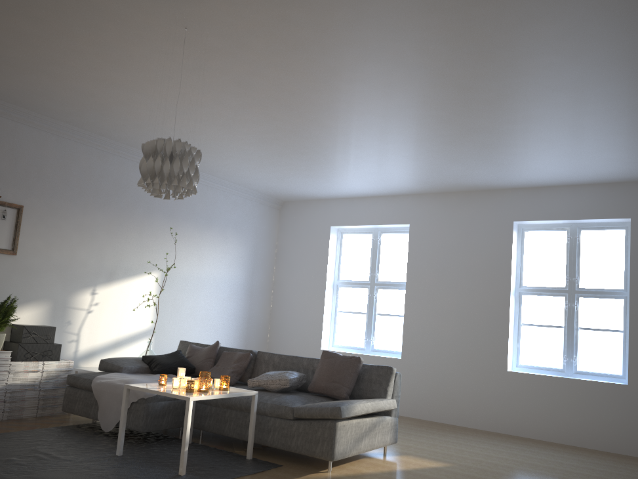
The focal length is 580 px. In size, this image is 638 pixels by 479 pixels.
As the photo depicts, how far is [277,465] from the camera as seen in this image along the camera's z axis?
4213 millimetres

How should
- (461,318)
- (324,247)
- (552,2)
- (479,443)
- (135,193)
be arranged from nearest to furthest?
(552,2)
(479,443)
(135,193)
(461,318)
(324,247)

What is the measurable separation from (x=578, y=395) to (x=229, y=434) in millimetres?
3746

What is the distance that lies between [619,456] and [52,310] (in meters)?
5.74

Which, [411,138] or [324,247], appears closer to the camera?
[411,138]

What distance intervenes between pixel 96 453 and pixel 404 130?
140 inches

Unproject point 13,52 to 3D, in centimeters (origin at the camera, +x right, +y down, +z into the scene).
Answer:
(-218, -133, 415)

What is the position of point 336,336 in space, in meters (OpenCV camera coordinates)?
(0.25, 1.35, 8.11)

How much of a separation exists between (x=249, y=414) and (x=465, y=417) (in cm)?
319

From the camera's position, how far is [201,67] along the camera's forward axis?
416cm

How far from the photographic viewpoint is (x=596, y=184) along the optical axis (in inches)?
250

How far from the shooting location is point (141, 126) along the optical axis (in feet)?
18.4

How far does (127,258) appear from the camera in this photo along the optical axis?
640cm

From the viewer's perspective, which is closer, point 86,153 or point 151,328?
point 86,153

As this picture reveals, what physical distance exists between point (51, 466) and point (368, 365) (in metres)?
2.55

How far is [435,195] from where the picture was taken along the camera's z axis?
24.2 feet

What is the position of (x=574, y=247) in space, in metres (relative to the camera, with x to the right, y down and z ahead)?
(2.87, 0.09, 6.56)

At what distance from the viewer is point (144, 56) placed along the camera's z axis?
4.04 meters

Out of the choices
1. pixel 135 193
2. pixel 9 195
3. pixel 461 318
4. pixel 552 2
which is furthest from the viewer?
pixel 461 318

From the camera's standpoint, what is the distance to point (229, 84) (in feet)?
14.5

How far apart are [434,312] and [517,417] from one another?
1.50 m

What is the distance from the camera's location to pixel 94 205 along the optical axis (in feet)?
19.9

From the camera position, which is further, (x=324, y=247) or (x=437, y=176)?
(x=324, y=247)
